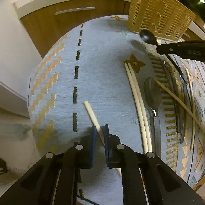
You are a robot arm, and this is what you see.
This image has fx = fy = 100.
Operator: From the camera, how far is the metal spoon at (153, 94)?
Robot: 131 mm
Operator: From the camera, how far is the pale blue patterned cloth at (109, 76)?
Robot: 149 mm
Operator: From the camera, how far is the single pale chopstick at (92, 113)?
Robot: 131 mm
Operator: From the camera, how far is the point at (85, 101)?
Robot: 135 mm
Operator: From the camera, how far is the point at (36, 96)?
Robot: 135 mm
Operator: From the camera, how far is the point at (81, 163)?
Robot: 62 mm
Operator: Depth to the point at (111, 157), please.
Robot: 70 mm
